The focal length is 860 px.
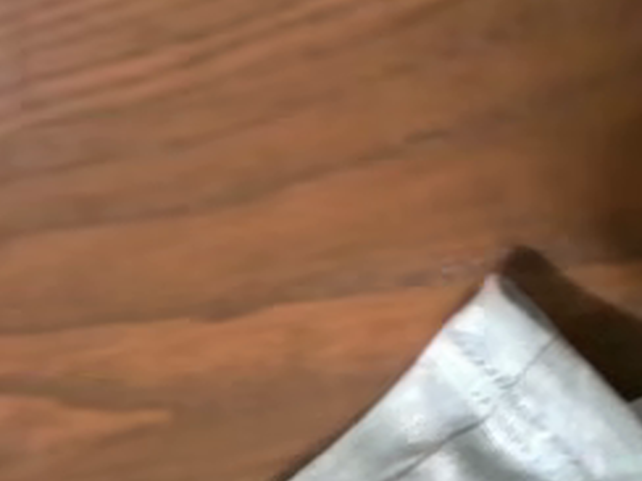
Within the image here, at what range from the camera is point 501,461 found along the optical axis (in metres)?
0.161

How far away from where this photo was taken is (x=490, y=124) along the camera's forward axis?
18.0 cm

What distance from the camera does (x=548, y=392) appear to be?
15.8cm

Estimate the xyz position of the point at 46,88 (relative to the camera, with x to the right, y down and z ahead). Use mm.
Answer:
(-67, -39, 237)

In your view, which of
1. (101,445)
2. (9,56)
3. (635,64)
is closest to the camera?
(635,64)

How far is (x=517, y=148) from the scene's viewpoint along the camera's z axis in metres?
0.177

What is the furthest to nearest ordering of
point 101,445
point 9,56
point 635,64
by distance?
point 9,56 → point 101,445 → point 635,64

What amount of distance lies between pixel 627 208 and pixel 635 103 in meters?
0.022

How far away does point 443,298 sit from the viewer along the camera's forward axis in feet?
0.598

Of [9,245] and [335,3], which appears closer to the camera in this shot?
[335,3]

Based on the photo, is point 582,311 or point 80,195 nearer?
point 582,311

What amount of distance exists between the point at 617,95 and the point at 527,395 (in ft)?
0.210

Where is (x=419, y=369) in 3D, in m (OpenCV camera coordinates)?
(0.021, 0.027, 0.180)

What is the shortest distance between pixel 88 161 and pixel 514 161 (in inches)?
4.30

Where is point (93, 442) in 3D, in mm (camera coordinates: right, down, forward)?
(-53, 49, 221)

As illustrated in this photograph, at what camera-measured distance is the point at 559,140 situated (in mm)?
173

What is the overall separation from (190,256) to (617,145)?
0.103 m

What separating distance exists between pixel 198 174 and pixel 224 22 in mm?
37

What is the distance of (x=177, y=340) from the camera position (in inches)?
8.37

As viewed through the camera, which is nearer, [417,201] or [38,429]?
[417,201]

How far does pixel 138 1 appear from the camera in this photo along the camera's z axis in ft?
0.742

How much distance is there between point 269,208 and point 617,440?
0.314ft

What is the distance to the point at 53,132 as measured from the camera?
0.235m
